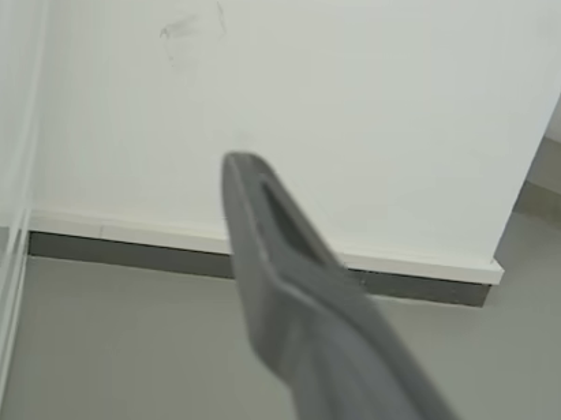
quick check: the point at <407, 78> or the point at <367, 367> closer to cam? the point at <367, 367>
What's the z-distance of the point at <172, 23> from the camera (millimetres)? Roughly is fine. 850 millimetres
The point at <277, 47> to the point at <172, 23>, how far (millimetres)? Roughly is fine. 140 millimetres
From where this photo was taken, how far away is the point at <277, 47> (millimetres)? Roughly is fine. 894 millimetres
How much distance separates the camera from the point at <194, 244> (millimetres)? Roughly is fine. 1005 millimetres
Camera-to-point at <548, 111> range (millimetres)? Roughly is fine. 1009 millimetres
